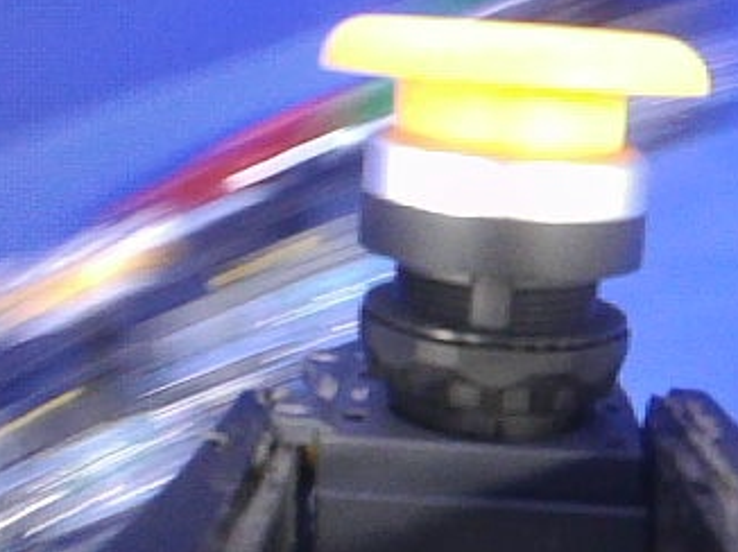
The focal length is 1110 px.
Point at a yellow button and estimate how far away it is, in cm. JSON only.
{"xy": [510, 89], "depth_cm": 9.7}
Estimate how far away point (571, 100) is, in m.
0.098
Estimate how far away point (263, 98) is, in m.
0.396
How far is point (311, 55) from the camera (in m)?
0.401
